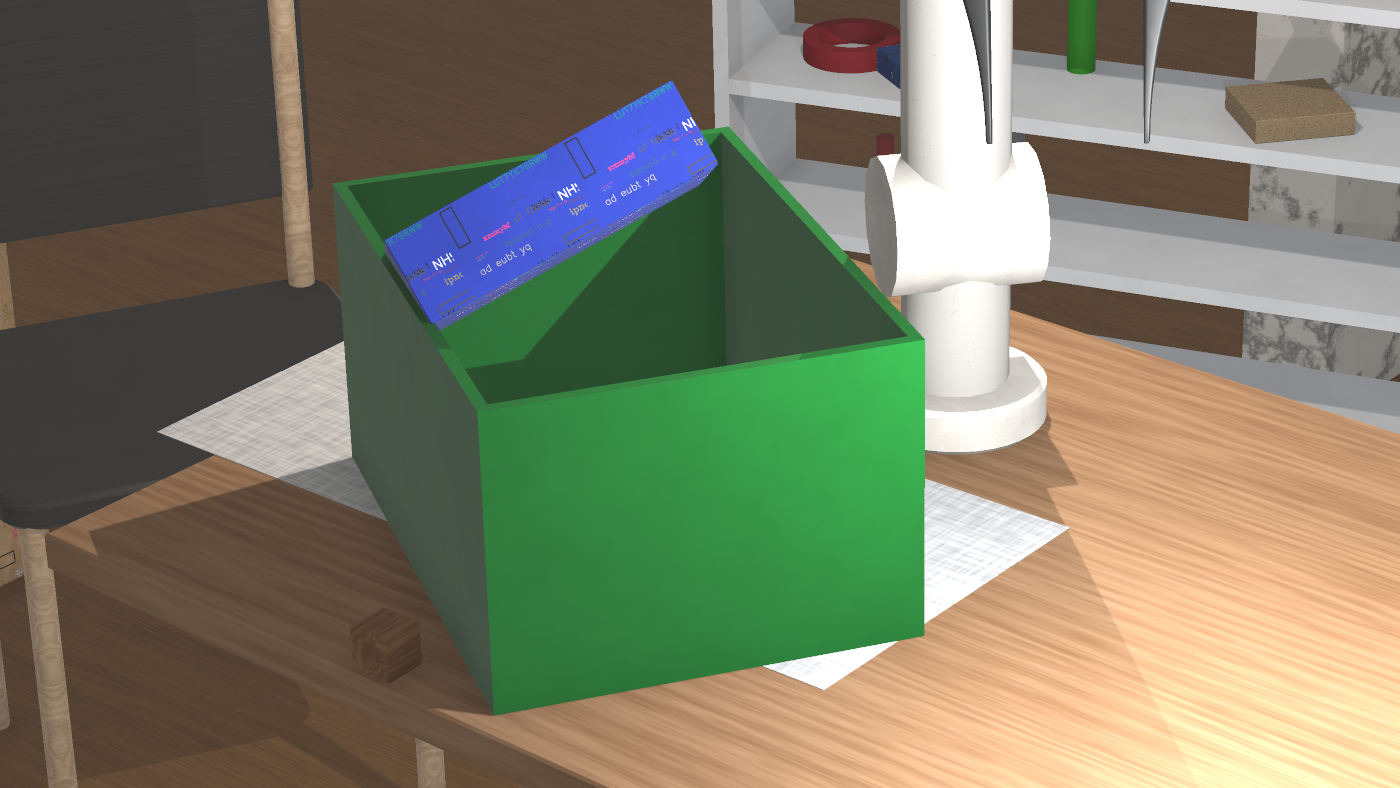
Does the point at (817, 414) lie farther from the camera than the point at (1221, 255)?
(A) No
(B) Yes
(A) No

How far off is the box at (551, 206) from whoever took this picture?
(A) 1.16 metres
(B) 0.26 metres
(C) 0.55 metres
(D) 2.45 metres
(D) 2.45 metres

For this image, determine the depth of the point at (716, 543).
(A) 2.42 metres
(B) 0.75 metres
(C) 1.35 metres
(A) 2.42 metres

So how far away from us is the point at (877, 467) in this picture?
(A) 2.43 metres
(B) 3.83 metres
(A) 2.43 metres

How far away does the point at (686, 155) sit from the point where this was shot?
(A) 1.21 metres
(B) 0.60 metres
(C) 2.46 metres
(C) 2.46 metres

